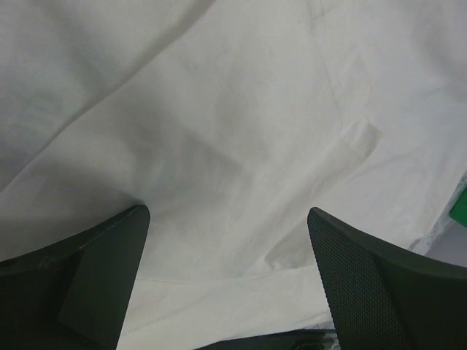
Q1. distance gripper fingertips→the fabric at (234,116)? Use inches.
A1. Estimated at 2.0in.

